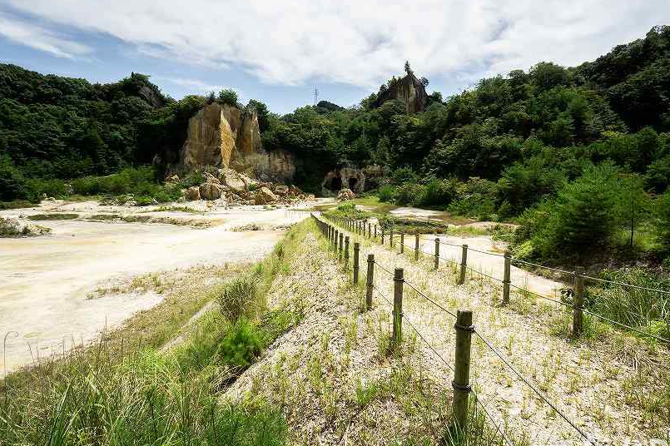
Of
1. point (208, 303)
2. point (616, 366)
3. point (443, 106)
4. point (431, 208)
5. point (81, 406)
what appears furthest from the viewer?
point (443, 106)

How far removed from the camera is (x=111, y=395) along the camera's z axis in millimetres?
3413

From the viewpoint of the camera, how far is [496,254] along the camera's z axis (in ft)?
42.3

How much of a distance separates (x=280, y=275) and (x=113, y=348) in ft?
15.8

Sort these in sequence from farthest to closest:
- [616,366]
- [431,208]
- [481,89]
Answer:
[481,89] → [431,208] → [616,366]

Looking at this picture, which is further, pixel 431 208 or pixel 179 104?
pixel 179 104

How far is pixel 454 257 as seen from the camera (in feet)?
42.5

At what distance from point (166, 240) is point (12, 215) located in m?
24.3

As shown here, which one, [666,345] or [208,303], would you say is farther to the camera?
[208,303]

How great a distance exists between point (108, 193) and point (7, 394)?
194 ft

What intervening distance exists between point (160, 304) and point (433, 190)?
33609 mm

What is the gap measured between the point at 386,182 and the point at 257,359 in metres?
54.4

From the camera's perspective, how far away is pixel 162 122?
5943 centimetres

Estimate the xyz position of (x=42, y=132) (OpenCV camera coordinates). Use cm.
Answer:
(-5126, -1624, 6476)

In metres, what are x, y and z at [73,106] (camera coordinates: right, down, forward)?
(-50.49, -22.91, 70.58)

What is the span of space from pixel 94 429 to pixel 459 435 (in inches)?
121

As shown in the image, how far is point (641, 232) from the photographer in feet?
36.6

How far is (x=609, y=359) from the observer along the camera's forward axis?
4340 mm

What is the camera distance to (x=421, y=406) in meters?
3.44

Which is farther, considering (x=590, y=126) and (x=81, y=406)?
(x=590, y=126)

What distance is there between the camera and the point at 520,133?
44.9m

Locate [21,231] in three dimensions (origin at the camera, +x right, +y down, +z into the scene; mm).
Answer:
(-20835, 485, 24934)

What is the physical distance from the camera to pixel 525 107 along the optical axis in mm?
47120
